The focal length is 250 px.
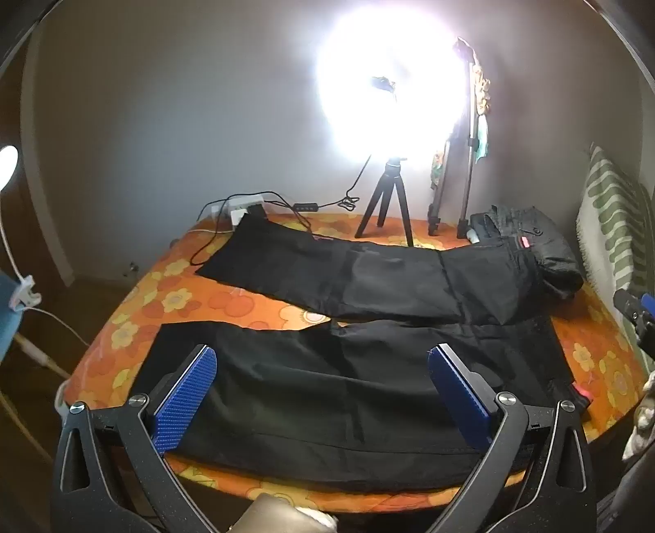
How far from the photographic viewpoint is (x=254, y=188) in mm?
620

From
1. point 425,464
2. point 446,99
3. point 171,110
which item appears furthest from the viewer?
point 171,110

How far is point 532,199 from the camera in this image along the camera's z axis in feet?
1.754

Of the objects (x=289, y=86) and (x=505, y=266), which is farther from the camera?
(x=289, y=86)

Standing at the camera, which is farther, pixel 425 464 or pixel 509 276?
pixel 509 276

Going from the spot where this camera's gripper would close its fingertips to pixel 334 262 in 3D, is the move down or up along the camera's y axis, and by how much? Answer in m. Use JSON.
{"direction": "up", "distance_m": 0.054}

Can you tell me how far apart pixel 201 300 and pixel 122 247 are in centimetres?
74.4

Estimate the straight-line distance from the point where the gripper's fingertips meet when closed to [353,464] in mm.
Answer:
153

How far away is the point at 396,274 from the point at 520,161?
520mm

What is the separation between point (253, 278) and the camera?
427mm

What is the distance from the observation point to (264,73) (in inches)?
16.91

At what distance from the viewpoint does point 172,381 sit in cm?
7.8

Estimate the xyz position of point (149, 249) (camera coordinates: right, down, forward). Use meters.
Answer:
(-0.641, -0.090, 0.780)

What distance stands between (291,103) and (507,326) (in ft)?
1.968

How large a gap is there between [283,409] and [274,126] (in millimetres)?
562

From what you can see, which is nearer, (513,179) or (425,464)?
(425,464)

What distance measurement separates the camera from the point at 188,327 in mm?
325

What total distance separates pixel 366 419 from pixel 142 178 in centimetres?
86.0

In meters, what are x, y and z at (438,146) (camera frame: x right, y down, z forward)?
(0.267, -0.291, 0.481)

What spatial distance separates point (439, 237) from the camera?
0.559 meters

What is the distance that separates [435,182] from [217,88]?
1.899ft

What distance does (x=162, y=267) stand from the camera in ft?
1.583

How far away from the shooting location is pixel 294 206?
61.4 cm

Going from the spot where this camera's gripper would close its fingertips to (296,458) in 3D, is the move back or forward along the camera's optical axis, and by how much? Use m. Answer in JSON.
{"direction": "forward", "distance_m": 0.059}

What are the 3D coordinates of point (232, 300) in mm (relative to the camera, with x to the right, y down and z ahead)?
(-144, 43, 387)

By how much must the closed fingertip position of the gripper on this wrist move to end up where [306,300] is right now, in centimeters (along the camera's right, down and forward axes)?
(-2.2, 0.6, 24.5)

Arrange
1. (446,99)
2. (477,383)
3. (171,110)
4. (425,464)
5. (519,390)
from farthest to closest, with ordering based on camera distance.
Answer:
(171,110), (446,99), (519,390), (425,464), (477,383)
